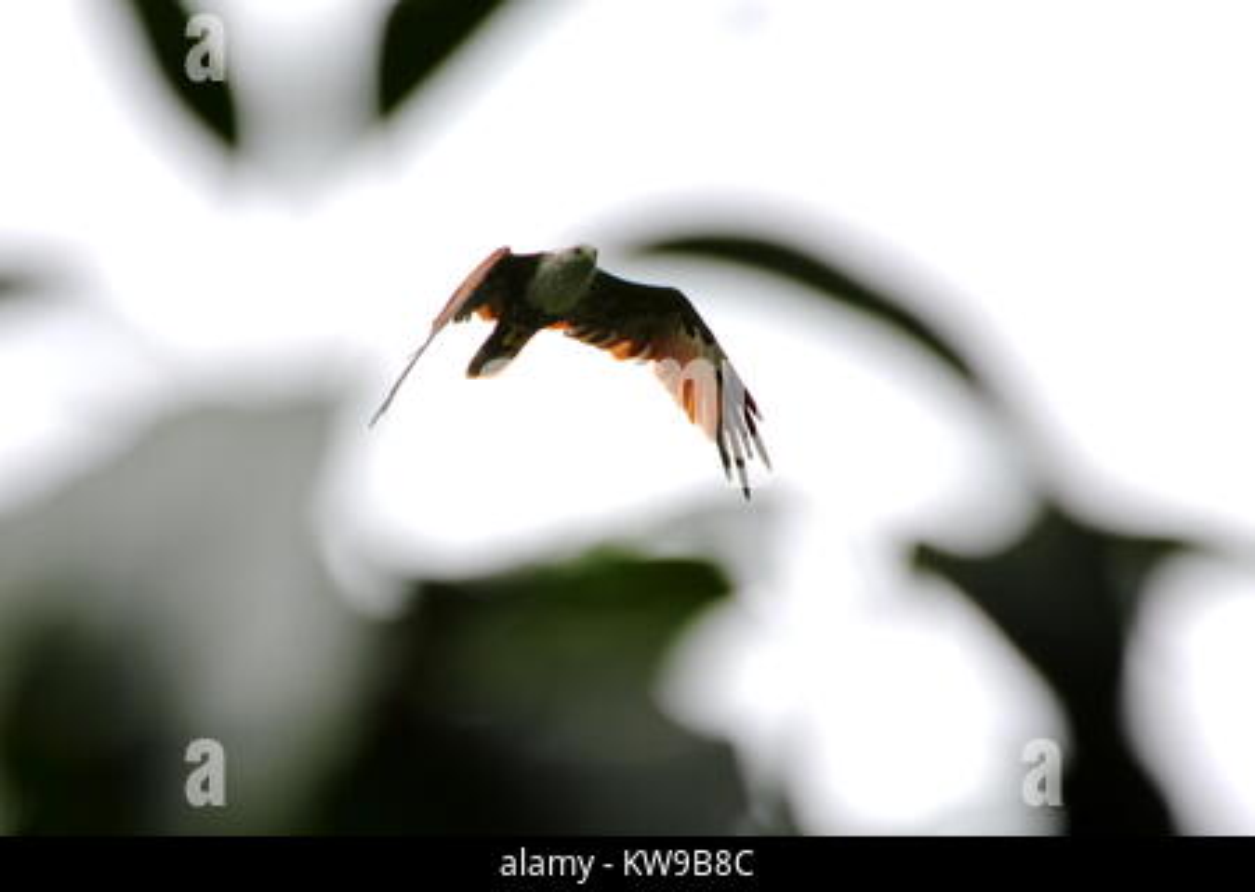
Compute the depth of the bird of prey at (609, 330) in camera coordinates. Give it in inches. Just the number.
192.7
